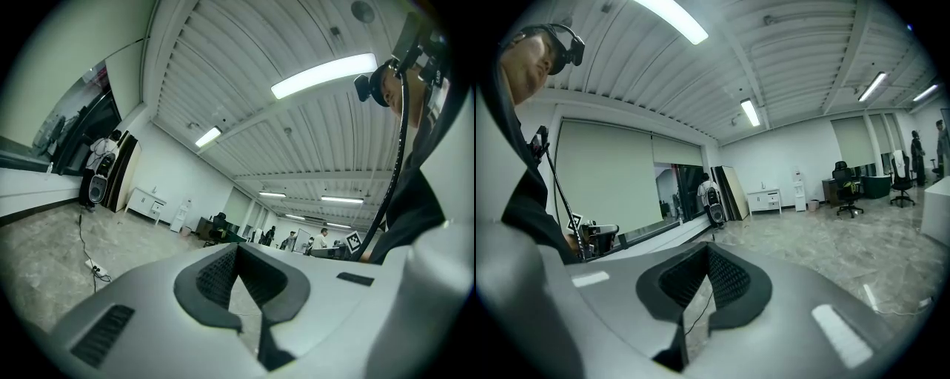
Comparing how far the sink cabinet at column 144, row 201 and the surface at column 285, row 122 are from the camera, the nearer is the surface at column 285, row 122.
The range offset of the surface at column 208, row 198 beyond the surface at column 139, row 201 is 1.9 metres.
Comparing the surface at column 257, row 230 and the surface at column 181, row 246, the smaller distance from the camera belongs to the surface at column 181, row 246.
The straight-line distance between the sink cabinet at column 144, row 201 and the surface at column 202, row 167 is 2.4 metres.
